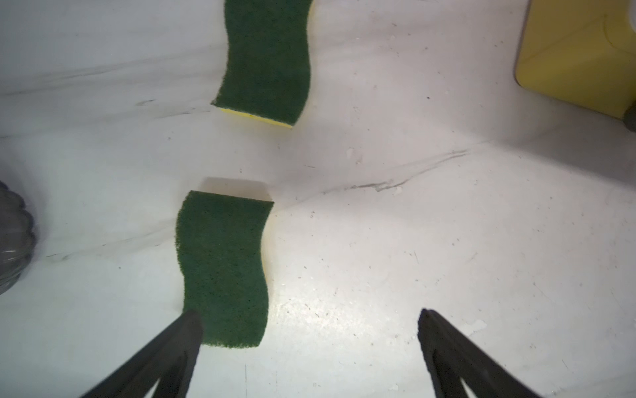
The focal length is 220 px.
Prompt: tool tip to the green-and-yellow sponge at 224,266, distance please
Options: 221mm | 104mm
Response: 104mm

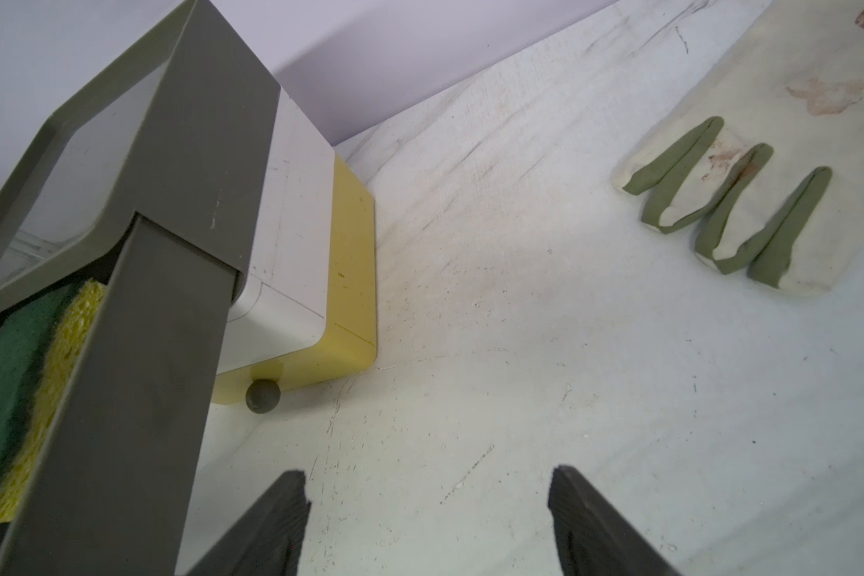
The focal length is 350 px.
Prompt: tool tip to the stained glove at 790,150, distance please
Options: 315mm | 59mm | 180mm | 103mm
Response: 315mm

